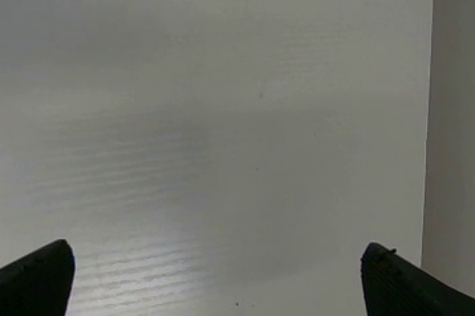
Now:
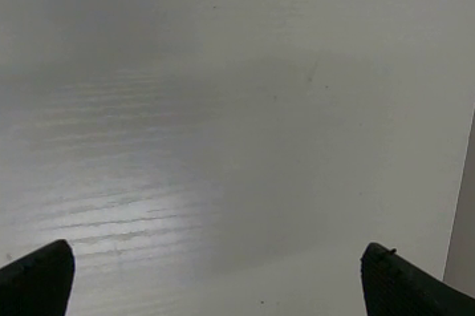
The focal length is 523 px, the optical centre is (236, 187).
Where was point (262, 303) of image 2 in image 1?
[238, 305]
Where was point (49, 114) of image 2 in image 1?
[28, 133]
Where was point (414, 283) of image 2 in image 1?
on the gripper
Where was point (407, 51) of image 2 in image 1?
[354, 67]
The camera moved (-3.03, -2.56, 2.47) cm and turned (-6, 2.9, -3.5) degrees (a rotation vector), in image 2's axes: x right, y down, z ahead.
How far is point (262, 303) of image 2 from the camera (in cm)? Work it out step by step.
Same point in image 1: (238, 305)
Lens distortion: small
Without the rotation = (238, 305) rotated by (6, -2.9, 3.5) degrees = (206, 248)
Shift in x = 206 - 262 = -56 px
Pixels from centre = 206 - 236 = -30 px
Depth = (focal length · move right - pixels from centre · move ahead) / shift = (523 · (-3.03) - (-30) · 2.47) / (-56) = (-1584.69 - (-74.1)) / (-56) = -1510.59 / (-56) = 27.0 cm
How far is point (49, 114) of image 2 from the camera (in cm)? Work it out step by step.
Same point in image 1: (28, 133)
Lens distortion: small
Without the rotation = (28, 133) rotated by (6, -2.9, 3.5) degrees = (-2, 61)
Shift in y = 61 - 114 = -53 px
Pixels from centre = 61 - 187 = -126 px
Depth = (focal length · move down - pixels from centre · move ahead) / shift = (523 · (-2.56) - (-126) · 2.47) / (-53) = (-1338.88 - (-311.22)) / (-53) = -1027.66 / (-53) = 19.4 cm
